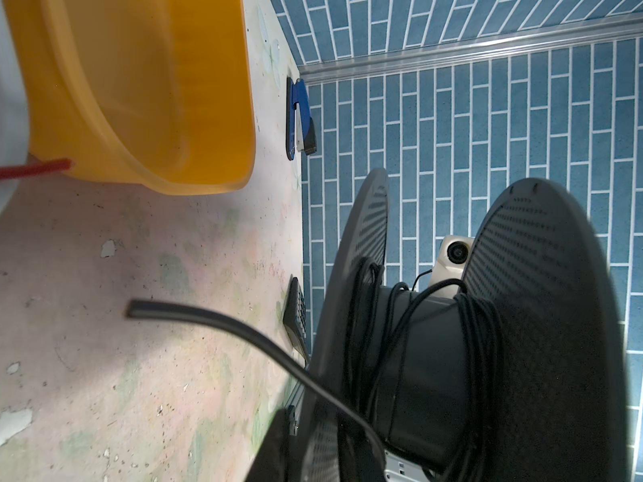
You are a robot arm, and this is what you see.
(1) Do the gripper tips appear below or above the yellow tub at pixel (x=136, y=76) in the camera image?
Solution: The gripper tips appear below the yellow tub at pixel (x=136, y=76) in the camera image.
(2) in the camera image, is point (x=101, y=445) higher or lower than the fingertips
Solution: In the camera image, point (x=101, y=445) appears lower than the fingertips.
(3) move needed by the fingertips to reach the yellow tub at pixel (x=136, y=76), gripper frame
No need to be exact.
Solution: Head 124 mm left, 113 mm up and 172 mm forward.
